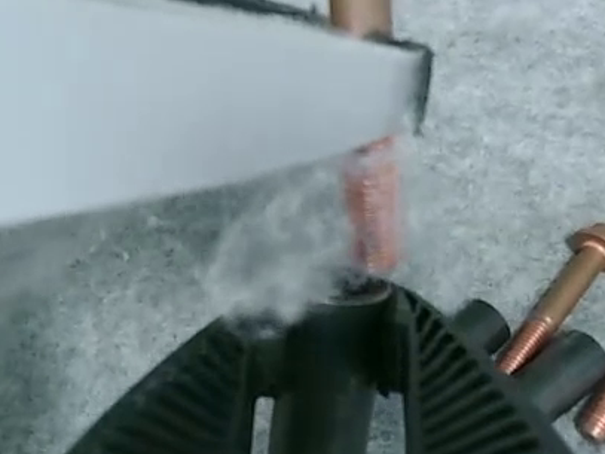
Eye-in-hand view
How far into the scene is the sleeve near <318, 417>, counting from the camera? [m]
About 0.120 m
depth check: pixel <577, 209> beyond pixel <251, 320>?
Yep
Work out which of pixel <193, 157> and pixel <381, 194> is closer to the camera.
Pixel <193, 157>
Which one is farther, camera-wise: pixel <439, 174> or pixel <149, 15>?
Pixel <439, 174>
